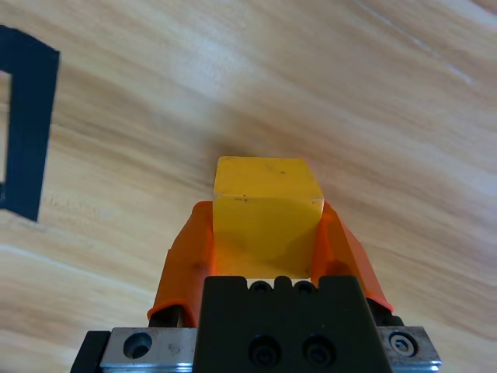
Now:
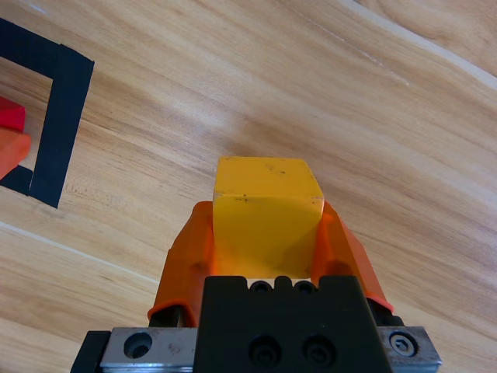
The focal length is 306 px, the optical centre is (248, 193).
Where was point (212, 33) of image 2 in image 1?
[212, 12]
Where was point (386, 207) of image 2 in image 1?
[420, 225]
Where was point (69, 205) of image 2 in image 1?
[51, 219]
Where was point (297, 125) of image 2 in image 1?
[321, 131]
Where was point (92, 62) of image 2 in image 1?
[58, 52]
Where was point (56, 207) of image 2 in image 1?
[36, 221]
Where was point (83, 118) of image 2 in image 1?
[56, 122]
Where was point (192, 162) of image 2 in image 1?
[190, 173]
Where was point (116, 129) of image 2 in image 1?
[96, 135]
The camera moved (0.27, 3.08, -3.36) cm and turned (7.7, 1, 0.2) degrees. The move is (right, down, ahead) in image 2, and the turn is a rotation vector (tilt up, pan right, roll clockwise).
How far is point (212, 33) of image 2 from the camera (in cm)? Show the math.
In image 1: (212, 12)
Lens distortion: small
Without the rotation = (212, 12) rotated by (-7.7, -1, -0.2) degrees = (209, 64)
Parallax in y = 64 − 33 = 31 px
Pixels from centre = 64 − 193 = -129 px
Depth = (focal length × move down − pixels from centre × move ahead) ÷ parallax = (306 × 3.08 − (-129) × (-3.36)) ÷ 31 = (942.48 − 433.44) ÷ 31 = 509.04 ÷ 31 = 16.4 cm
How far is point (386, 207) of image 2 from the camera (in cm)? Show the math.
In image 1: (420, 225)
Lens distortion: small
Without the rotation = (420, 225) rotated by (-7.7, -1, -0.2) degrees = (417, 266)
Parallax in y = 266 − 207 = 59 px
Pixels from centre = 266 − 193 = 73 px
Depth = (focal length × move down − pixels from centre × move ahead) ÷ parallax = (306 × 3.08 − 73 × (-3.36)) ÷ 59 = (942.48 − (-245.28)) ÷ 59 = 1187.76 ÷ 59 = 20.1 cm
